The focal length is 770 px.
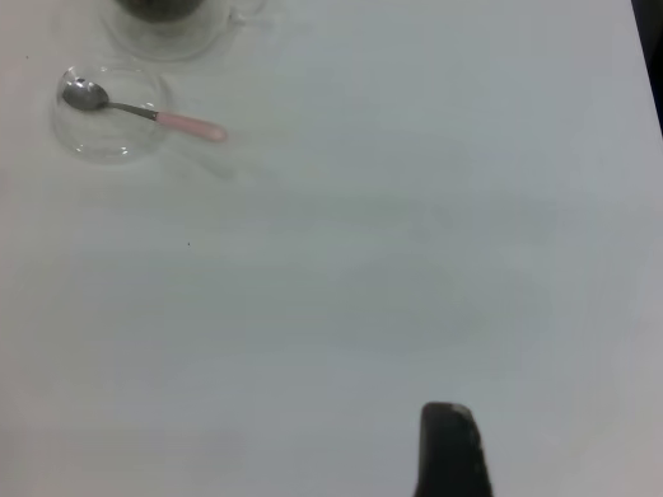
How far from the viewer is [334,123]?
568 millimetres

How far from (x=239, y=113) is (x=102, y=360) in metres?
0.205

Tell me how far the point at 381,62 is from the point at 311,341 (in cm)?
23.5

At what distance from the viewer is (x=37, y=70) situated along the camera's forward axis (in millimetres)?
577

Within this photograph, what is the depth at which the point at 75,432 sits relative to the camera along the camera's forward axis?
455mm

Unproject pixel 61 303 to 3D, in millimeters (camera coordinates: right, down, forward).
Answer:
(-171, 35, 492)

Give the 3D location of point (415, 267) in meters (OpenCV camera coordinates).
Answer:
(0.056, 0.013, 0.516)

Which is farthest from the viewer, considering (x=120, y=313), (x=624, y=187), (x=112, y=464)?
(x=624, y=187)

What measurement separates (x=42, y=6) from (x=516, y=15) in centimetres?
37.4

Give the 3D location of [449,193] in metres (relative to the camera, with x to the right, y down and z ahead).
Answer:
(0.083, -0.038, 0.544)

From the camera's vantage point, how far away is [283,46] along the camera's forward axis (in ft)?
1.968

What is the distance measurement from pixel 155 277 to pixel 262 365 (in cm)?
9.3

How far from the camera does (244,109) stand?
0.570 m

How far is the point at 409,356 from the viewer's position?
48.7 centimetres

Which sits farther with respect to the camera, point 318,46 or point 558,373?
point 318,46

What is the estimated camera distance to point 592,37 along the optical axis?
2.028 ft

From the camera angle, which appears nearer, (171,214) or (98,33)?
(171,214)

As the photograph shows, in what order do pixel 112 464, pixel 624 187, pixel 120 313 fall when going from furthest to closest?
pixel 624 187
pixel 120 313
pixel 112 464

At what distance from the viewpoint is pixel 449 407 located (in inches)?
18.55

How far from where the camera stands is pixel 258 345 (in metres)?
0.485

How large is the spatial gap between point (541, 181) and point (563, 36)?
0.461 ft

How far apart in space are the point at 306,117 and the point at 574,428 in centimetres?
28.1

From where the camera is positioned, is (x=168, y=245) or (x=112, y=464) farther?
(x=168, y=245)
